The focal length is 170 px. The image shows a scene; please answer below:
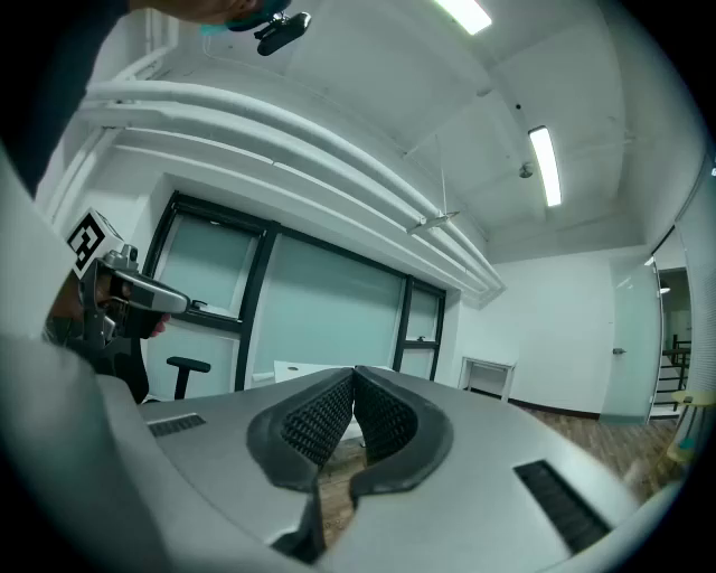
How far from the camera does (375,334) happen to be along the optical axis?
1930mm

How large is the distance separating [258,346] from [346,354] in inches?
34.25

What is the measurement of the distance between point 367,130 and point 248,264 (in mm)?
1906

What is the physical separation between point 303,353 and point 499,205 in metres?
3.706

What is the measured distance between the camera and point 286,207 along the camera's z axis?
3.815 ft

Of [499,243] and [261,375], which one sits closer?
[261,375]

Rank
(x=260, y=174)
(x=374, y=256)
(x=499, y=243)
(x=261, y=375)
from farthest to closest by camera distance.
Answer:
1. (x=499, y=243)
2. (x=374, y=256)
3. (x=261, y=375)
4. (x=260, y=174)

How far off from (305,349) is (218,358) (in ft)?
2.535

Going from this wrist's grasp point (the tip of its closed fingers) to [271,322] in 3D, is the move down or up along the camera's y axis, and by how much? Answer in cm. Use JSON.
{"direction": "down", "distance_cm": 28.7}

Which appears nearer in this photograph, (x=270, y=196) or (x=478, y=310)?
(x=270, y=196)

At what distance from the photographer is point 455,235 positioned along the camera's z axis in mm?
1452

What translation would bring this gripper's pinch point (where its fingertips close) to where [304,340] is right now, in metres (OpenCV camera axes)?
(-0.488, 0.480, 1.400)

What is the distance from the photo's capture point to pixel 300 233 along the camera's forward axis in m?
1.491

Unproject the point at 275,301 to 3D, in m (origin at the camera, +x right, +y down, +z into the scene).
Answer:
(-0.720, 0.155, 1.400)

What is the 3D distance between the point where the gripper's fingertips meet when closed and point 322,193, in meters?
1.419

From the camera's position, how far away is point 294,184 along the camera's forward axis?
1170 millimetres

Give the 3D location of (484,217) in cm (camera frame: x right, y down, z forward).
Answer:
(246.3, -128.4, 269.7)

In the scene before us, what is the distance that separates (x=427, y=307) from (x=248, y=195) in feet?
8.409

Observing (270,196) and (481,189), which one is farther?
(481,189)

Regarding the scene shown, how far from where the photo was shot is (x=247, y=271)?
1279mm

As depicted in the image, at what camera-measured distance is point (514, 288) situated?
2.404 m

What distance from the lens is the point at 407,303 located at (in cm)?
210.1

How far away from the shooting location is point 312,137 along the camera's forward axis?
72.9cm

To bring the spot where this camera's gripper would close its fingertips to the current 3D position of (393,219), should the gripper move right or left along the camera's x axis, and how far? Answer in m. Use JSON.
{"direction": "right", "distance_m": 0.320}

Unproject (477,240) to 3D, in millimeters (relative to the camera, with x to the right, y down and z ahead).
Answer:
(2316, -853, 2829)

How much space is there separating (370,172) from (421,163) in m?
1.656

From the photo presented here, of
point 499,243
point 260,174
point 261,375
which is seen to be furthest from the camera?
point 499,243
